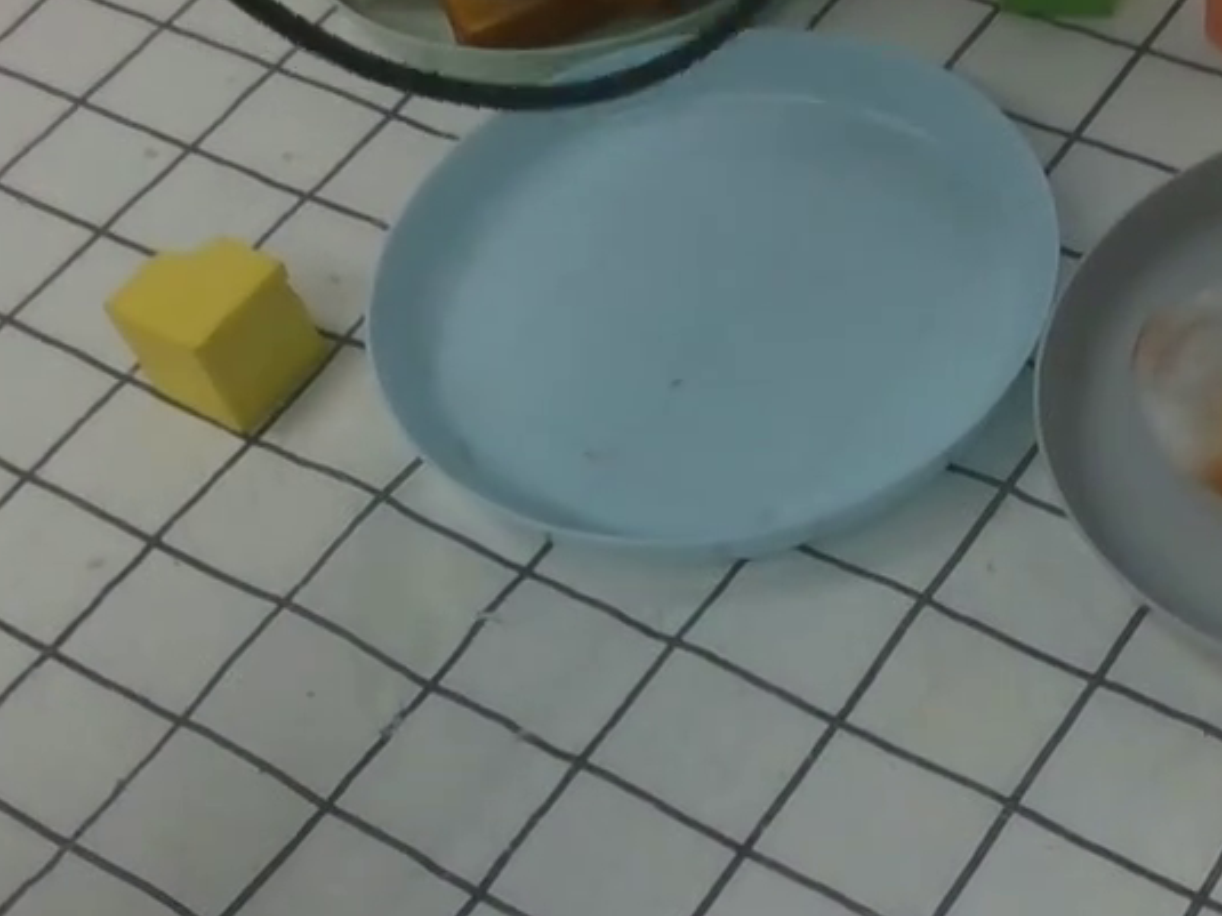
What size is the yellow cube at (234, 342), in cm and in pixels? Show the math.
True size ≈ 5.0 cm
Edge pixels: (150, 258), (287, 395)
Size in pixels = √((287 − 150)² + (395 − 258)²) = 194 px
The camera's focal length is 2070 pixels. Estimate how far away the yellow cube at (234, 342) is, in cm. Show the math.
Distance from the camera = focal length × true size / size in pixels = 2070 × 5.0 / 194 = 53.4 cm
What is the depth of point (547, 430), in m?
0.549
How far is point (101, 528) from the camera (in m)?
0.557
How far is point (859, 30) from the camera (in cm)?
62.4
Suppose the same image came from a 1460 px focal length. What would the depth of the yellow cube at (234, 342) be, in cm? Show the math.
Distance from the camera = focal length × true size / size in pixels = 1460 × 5.0 / 194 = 37.6 cm
